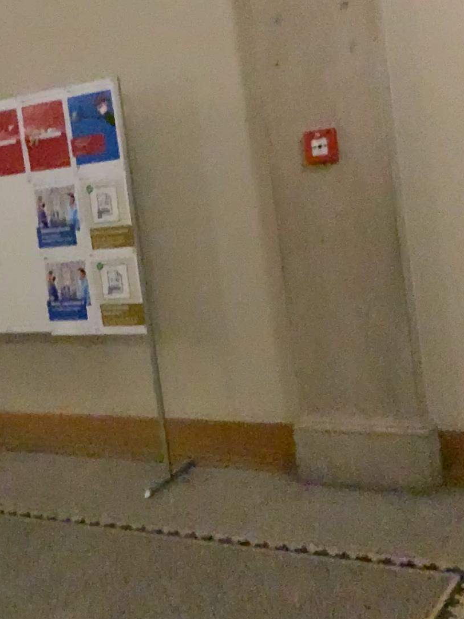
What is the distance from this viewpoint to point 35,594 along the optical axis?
3367mm

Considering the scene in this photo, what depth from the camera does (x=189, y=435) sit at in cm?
462

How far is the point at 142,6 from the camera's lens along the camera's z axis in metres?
4.26

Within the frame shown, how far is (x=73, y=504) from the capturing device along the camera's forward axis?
423cm

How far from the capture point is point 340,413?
4.06 m

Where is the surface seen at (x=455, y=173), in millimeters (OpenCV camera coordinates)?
(904, -551, 3732)

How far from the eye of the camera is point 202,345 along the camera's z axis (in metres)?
4.50

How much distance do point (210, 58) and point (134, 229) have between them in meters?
0.90

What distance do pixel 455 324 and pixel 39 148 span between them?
2.12m

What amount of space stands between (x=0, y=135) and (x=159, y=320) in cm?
123

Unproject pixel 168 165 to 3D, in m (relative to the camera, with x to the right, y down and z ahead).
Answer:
(-0.31, -0.70, 4.38)

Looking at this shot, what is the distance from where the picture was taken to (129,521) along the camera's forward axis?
3.97 meters

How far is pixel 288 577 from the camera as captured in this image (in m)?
3.31

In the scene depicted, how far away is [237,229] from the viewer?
4.26m

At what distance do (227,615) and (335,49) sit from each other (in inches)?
87.7

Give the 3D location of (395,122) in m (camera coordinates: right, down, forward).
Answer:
(0.68, -0.78, 3.78)
